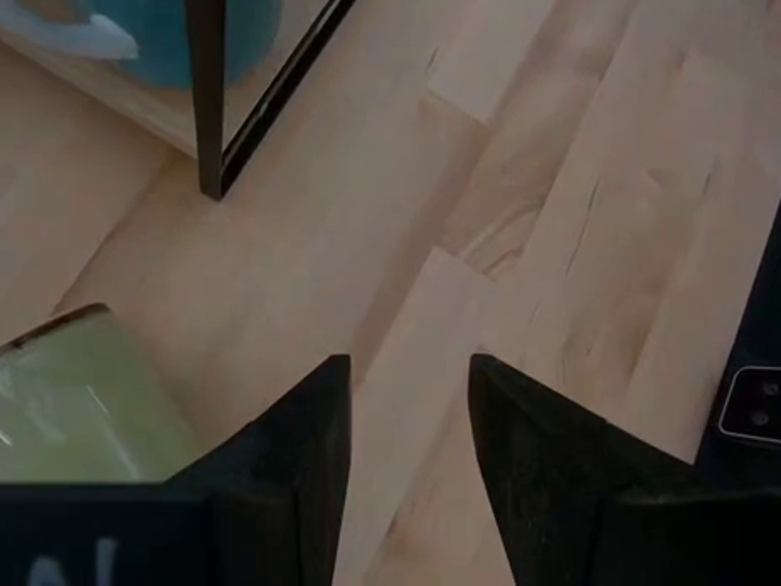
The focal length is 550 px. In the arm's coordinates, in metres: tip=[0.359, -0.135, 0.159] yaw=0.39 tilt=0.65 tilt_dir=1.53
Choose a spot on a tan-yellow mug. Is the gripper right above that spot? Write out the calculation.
Tan-yellow mug: pixel (54, 415)
Where the gripper would land: (287, 405)
Offset right in the image ≈ -0.082 m
Offset up in the image ≈ -0.006 m
Image right, in the arm's axes = (cos(yaw), sin(yaw)) = (cos(0.39), sin(0.39)) = (0.925, 0.380)
Image up, in the arm's axes = (-sin(yaw), cos(yaw)) = (-0.380, 0.925)
Move = offset right * image right + offset up * image up = -0.082 * (0.925, 0.380) + (-0.006) * (-0.380, 0.925) = (-0.074, -0.037) m
Target = tip + move = (0.359, -0.135) + (-0.074, -0.037) = (0.285, -0.172) m
Distance to move = sqrt((-0.074)^2 + (-0.037)^2) = 0.083 m
Lined up (within 0.02 m)? 0.083 >= 0.02, so no
